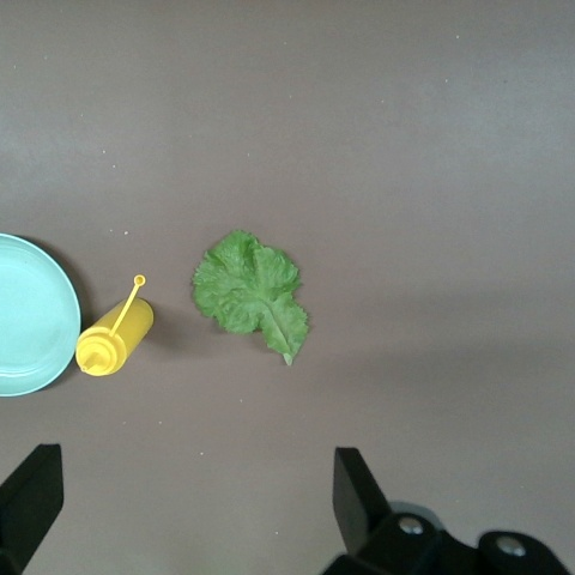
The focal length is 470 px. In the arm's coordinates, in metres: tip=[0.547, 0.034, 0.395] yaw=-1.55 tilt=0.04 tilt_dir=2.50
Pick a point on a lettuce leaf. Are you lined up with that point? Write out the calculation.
Lettuce leaf: at (244, 280)
Going straight down, the gripper lands at: (229, 291)
Offset right in the image ≈ 0.018 m
Offset up in the image ≈ 0.013 m
Image right, in the arm's axes = (cos(yaw), sin(yaw)) = (cos(-1.55), sin(-1.55)) = (0.021, -1.000)
Image up, in the arm's axes = (-sin(yaw), cos(yaw)) = (1.000, 0.021)
Move = offset right × image right + offset up × image up = 0.018 × (0.021, -1.000) + 0.013 × (1.000, 0.021) = (0.013, -0.018) m
New position = tip + move = (0.547, 0.034) + (0.013, -0.018) = (0.560, 0.016) m
Length of the move = √(0.013² + (-0.018)²) = 0.022 m
Lined up (within 0.02 m)? 0.022 ≥ 0.02, so no
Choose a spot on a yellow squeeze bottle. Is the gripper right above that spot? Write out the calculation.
Yellow squeeze bottle: at (108, 342)
Going straight down, the gripper lands at: (229, 291)
Offset right in the image ≈ -0.104 m
Offset up in the image ≈ -0.023 m
Image right, in the arm's axes = (cos(yaw), sin(yaw)) = (cos(-1.55), sin(-1.55)) = (0.021, -1.000)
Image up, in the arm's axes = (-sin(yaw), cos(yaw)) = (1.000, 0.021)
Move = offset right × image right + offset up × image up = -0.104 × (0.021, -1.000) + (-0.023) × (1.000, 0.021) = (-0.025, 0.104) m
New position = tip + move = (0.547, 0.034) + (-0.025, 0.104) = (0.522, 0.138) m
Length of the move = √((-0.025)² + 0.104²) = 0.107 m
Lined up (within 0.02 m)? 0.107 ≥ 0.02, so no
